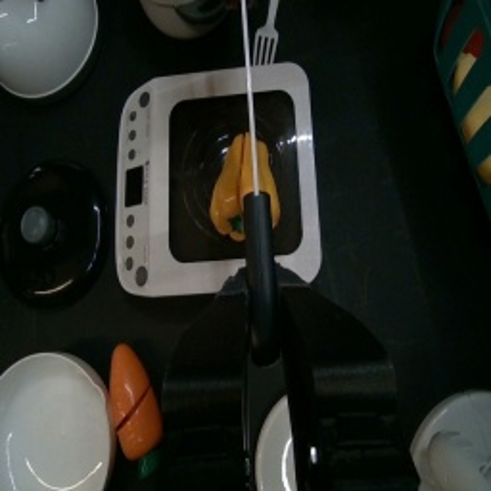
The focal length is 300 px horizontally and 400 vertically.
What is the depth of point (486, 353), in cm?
24.7
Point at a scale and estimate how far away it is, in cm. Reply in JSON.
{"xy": [177, 131], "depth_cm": 26.7}
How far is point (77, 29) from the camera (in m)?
0.292
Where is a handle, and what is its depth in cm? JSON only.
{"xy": [261, 271], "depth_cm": 11.3}
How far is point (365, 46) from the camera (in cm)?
29.9
